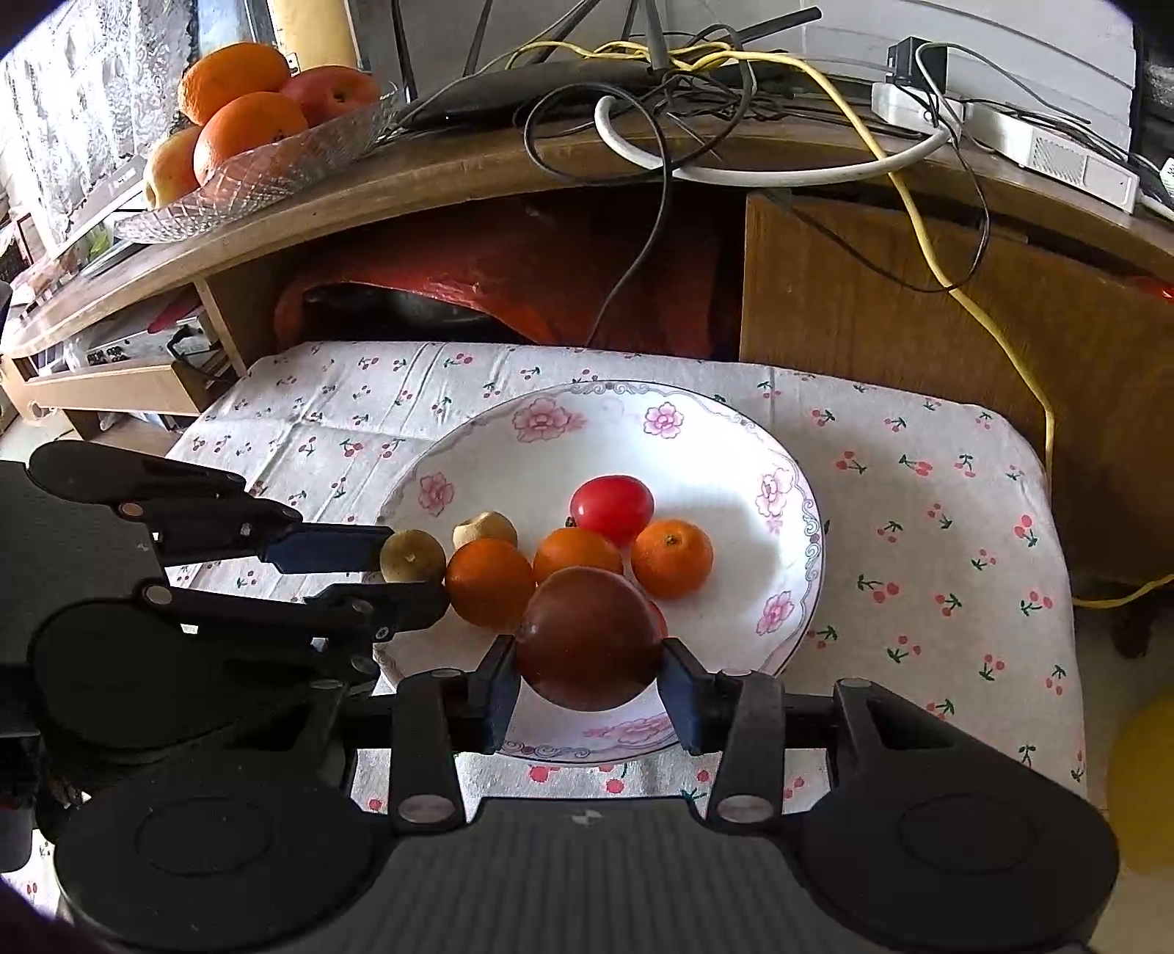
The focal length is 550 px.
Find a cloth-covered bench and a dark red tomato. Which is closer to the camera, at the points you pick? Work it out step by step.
Cloth-covered bench: pixel (940, 529), depth ≈ 21.3 cm
Dark red tomato: pixel (588, 637), depth ≈ 13.2 cm
Compare the depths: 13.2 < 21.3
Closer: dark red tomato
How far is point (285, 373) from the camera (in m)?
0.376
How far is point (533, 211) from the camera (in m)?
0.364
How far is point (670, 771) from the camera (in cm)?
17.3
